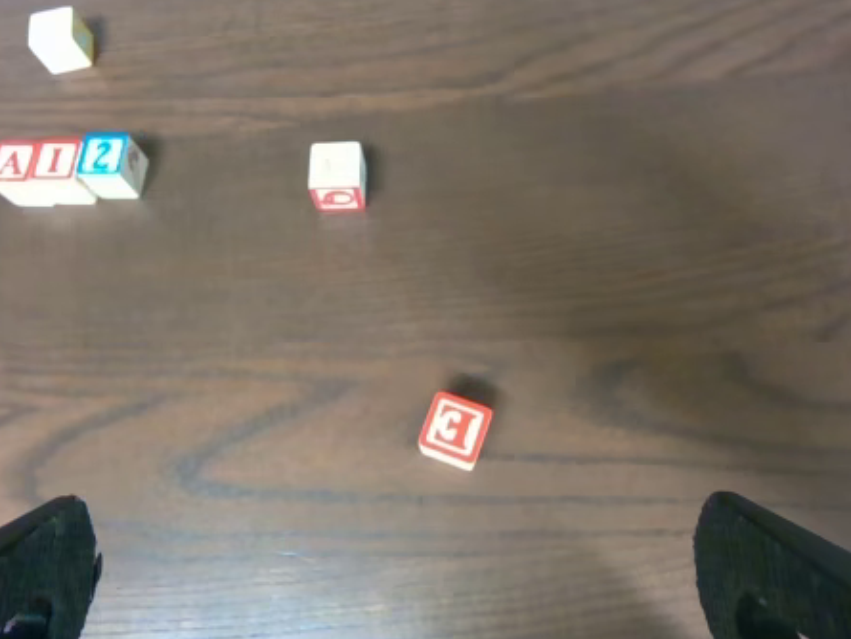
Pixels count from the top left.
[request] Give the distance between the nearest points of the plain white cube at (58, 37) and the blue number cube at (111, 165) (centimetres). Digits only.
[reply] 9.0
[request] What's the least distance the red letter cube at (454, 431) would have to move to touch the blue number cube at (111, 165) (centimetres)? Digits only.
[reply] 23.6
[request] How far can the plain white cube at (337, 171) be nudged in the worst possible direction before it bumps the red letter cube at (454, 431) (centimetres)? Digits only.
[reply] 12.9
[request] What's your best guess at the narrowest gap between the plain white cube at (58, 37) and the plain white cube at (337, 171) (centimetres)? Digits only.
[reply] 19.9
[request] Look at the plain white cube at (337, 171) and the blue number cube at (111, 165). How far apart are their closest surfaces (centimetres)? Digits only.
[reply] 11.5
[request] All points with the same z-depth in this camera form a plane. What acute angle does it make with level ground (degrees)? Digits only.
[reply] 19
